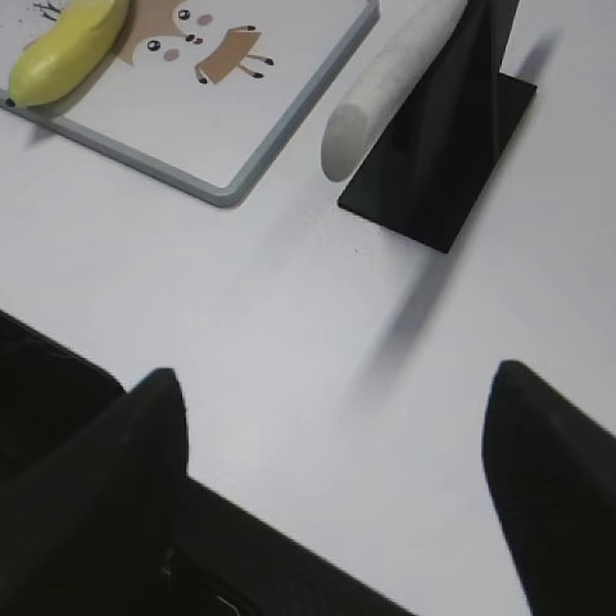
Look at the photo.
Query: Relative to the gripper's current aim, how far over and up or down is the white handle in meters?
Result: right: 0.023 m, then up: 0.044 m
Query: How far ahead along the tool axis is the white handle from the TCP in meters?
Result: approximately 0.159 m
